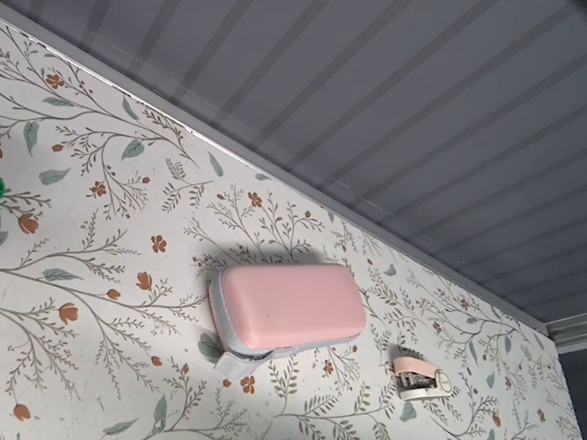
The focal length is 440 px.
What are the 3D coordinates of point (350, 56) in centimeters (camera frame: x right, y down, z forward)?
(4.6, -14.6, 47.7)

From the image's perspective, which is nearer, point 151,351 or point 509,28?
point 151,351

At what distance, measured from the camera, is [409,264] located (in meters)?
0.651

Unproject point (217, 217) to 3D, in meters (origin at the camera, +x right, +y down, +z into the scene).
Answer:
(-0.077, -0.002, 0.443)

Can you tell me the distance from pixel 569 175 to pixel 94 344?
0.556 meters

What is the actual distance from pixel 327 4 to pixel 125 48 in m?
0.198

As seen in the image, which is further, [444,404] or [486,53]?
[444,404]

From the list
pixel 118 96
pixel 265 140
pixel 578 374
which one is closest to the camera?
pixel 118 96

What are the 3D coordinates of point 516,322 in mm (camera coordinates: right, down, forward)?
(314, 150, 780)

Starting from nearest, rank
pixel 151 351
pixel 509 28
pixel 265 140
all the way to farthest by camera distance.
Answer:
pixel 151 351 < pixel 509 28 < pixel 265 140

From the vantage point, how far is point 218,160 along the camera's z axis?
47.9 cm

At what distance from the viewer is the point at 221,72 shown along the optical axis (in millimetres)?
479

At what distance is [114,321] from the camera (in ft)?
1.039

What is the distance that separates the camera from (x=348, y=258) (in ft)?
1.846

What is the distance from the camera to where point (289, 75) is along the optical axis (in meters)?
0.489

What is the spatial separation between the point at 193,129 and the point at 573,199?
0.464 meters

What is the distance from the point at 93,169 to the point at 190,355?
175 mm

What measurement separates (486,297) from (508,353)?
79 millimetres

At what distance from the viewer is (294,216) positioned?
0.528m

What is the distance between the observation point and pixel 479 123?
1.811 ft

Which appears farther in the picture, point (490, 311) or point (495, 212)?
point (490, 311)

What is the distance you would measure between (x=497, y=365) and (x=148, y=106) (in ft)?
1.838

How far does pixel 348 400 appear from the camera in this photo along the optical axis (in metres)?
0.460
